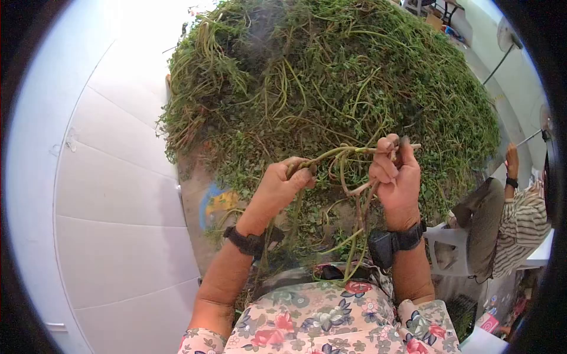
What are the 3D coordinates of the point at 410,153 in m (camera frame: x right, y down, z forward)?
(0.189, -0.043, 0.217)

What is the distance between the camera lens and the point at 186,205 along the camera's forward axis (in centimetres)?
47.5

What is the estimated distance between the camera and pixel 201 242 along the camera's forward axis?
17.12 inches

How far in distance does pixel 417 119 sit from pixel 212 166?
0.587 meters

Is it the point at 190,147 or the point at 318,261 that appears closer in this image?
the point at 318,261

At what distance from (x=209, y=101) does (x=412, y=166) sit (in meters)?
0.506

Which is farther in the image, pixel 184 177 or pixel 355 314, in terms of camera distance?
pixel 184 177

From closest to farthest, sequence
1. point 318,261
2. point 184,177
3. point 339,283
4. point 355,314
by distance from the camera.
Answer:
1. point 355,314
2. point 339,283
3. point 318,261
4. point 184,177

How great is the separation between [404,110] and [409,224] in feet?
1.149

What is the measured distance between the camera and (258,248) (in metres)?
0.284

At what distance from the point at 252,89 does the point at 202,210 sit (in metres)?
0.358

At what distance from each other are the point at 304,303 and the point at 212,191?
360 mm

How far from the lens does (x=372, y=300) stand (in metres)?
0.192

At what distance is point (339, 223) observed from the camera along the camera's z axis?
0.390 m

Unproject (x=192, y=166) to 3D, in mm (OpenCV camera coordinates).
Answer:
(-270, -47, 494)

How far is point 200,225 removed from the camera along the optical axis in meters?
0.453

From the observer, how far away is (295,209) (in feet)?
1.347

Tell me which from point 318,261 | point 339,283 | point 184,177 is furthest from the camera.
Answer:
point 184,177

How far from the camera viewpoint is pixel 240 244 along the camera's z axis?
26.1 centimetres

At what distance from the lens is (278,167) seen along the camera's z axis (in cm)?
27.9

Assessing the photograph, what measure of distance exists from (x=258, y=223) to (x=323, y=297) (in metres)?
0.152

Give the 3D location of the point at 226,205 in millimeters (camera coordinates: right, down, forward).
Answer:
(-144, 59, 447)
